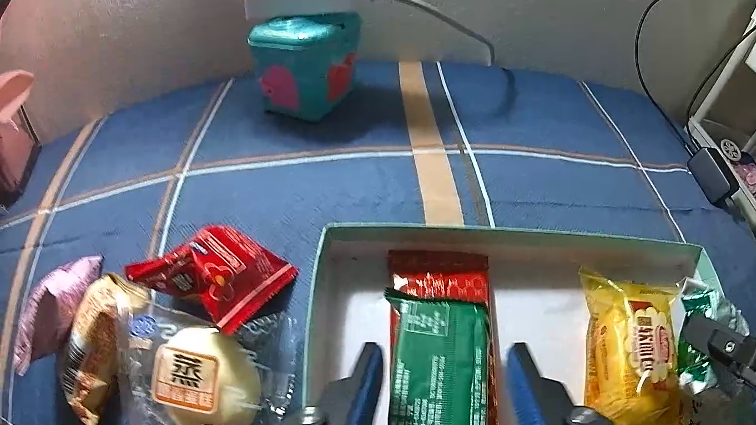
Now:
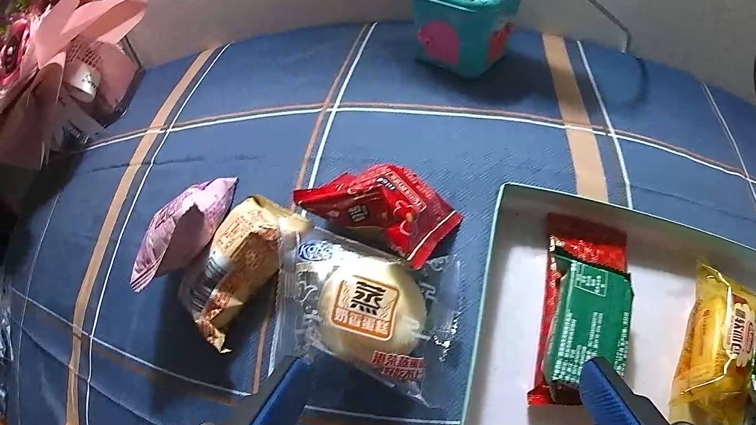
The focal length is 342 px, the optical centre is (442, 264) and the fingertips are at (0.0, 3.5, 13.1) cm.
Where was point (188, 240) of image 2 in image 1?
[49, 323]
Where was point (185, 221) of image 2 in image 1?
[43, 305]
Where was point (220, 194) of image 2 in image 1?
[83, 274]
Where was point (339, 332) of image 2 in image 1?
[168, 408]
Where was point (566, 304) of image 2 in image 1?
[397, 353]
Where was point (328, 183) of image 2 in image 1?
[167, 254]
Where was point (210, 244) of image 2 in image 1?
[71, 326]
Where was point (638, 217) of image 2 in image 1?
[492, 236]
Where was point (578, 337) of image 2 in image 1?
[414, 389]
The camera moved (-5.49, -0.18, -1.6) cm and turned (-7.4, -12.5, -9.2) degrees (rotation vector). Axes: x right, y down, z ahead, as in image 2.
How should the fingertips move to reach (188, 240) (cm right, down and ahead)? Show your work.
Same point in image 1: (49, 323)
Lens distortion: too large to triangulate
Depth by eye ≈ 15.0 cm
Right of the camera ≈ -14.0 cm
Down from the camera ≈ -1.3 cm
Offset = (right, down, depth) − fingertips = (-14.0, -1.3, 15.0) − (0.0, 3.5, 13.1) = (-14.0, -4.8, 1.9) cm
Between the fingers? no
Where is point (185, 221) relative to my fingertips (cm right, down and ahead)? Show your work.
Same point in image 1: (43, 305)
Lens distortion: too large to triangulate
Depth by eye ≈ 14.0 cm
Right of the camera ≈ -13.4 cm
Down from the camera ≈ -2.2 cm
Offset = (right, down, depth) − fingertips = (-13.4, -2.2, 14.0) − (0.0, 3.5, 13.1) = (-13.4, -5.7, 0.9) cm
Between the fingers? no
